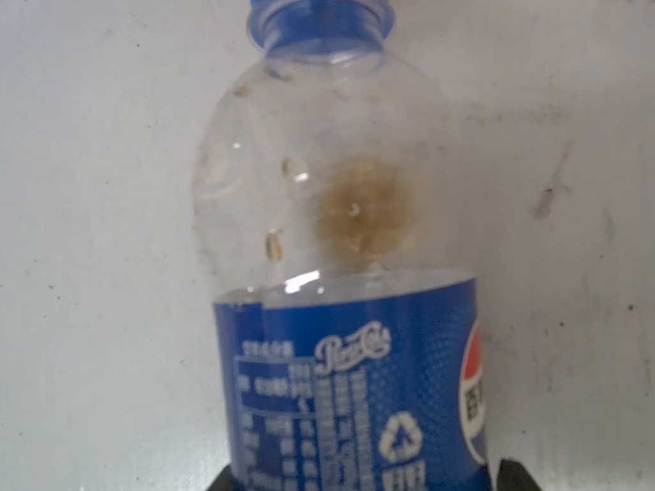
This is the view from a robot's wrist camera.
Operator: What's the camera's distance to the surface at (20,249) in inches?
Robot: I'd estimate 6.0 inches.
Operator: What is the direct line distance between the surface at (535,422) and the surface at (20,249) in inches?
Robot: 6.8 inches
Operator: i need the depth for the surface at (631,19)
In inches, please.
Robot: 4.6 inches from the camera.
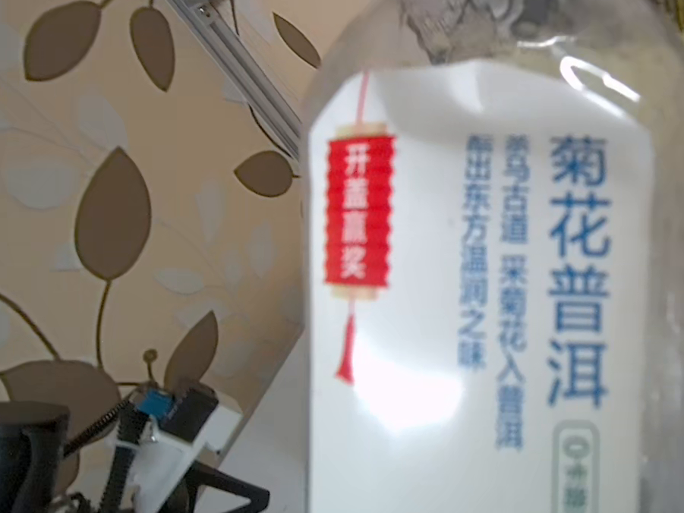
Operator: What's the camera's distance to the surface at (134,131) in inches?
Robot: I'd estimate 28.9 inches.
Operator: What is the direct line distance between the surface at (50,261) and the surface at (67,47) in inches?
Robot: 9.1 inches
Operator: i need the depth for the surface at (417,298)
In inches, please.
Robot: 2.3 inches from the camera.
